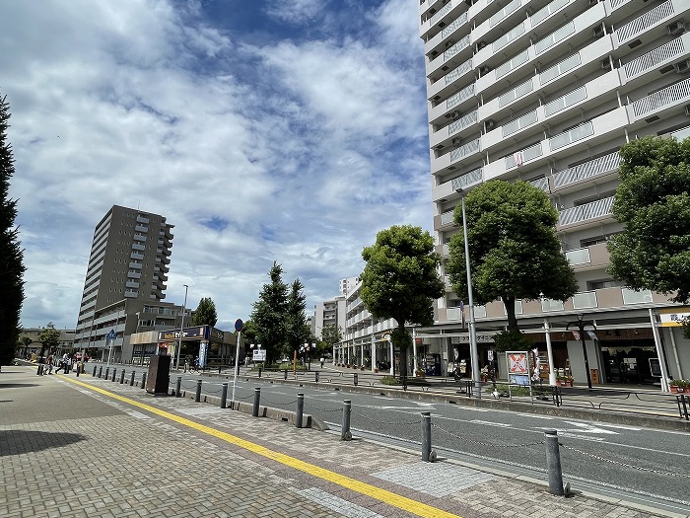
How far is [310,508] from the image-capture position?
484 cm

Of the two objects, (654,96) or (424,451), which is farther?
(654,96)

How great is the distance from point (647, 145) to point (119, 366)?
6612cm

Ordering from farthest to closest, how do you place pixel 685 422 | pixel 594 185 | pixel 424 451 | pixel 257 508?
pixel 594 185 > pixel 685 422 > pixel 424 451 > pixel 257 508

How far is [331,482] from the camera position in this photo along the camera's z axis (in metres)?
5.78

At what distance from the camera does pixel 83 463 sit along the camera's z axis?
262 inches

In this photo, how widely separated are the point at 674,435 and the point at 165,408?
15151 mm

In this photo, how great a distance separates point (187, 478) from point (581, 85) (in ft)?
107

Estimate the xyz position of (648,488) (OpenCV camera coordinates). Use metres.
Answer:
(4.54, 3.43, 5.99)

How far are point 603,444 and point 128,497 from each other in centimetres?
981

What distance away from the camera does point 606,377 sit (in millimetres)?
24489

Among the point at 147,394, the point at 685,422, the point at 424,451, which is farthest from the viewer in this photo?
the point at 147,394

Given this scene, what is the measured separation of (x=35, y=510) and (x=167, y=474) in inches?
68.1

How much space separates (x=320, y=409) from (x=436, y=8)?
136ft

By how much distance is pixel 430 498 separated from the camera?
17.0 ft

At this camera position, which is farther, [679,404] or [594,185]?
[594,185]

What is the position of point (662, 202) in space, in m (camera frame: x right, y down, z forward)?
(12.87, -2.28, 15.81)

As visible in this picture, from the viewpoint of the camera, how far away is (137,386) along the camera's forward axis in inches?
878

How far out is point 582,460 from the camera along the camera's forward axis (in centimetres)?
779

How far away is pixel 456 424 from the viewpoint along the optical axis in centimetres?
1177

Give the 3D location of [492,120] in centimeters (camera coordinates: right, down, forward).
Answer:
(1248, -1168, 3305)

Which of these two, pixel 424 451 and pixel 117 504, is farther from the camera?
pixel 424 451

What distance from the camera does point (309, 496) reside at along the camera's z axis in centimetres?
523
